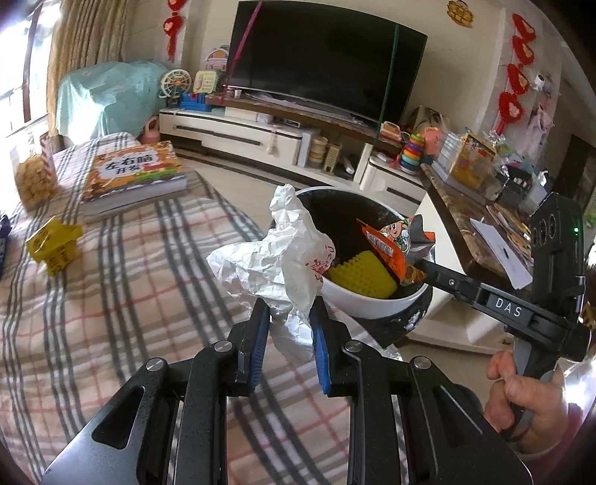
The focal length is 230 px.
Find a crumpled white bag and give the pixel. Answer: (276, 257)
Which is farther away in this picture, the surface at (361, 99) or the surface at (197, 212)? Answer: The surface at (361, 99).
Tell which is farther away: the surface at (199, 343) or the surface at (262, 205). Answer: The surface at (262, 205).
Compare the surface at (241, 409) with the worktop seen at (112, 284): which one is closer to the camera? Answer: The surface at (241, 409).
